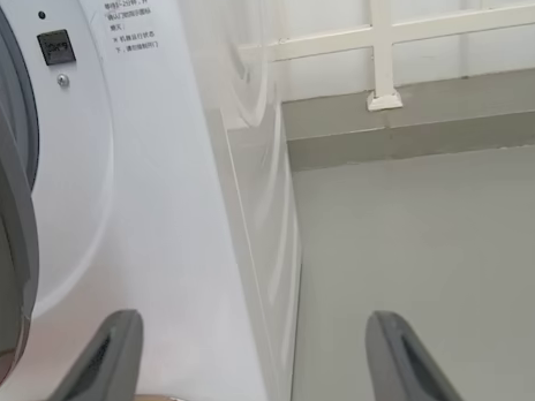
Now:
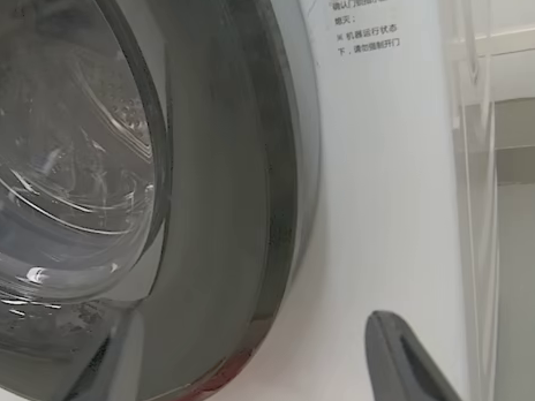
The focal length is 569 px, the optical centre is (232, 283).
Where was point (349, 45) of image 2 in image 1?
[123, 45]
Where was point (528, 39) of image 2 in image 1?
[321, 45]
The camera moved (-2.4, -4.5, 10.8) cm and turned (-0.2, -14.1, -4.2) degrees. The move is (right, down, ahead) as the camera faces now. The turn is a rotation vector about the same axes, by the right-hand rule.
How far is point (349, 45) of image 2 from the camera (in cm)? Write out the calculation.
In image 1: (123, 45)
Lens distortion: small
With the camera's turn undone = (123, 45) rotated by (0.2, 14.1, 4.2) degrees = (282, 44)
Disparity in x = 282 - 349 = -67 px
Pixels from centre = 282 - 232 = 50 px
Depth = (focal length × move right - pixels from centre × move ahead) / disparity = (569 × (-2.4) - 50 × 10.8) / (-67) = (-1365.6 - 540) / (-67) = -1905.6 / (-67) = 28.4 cm
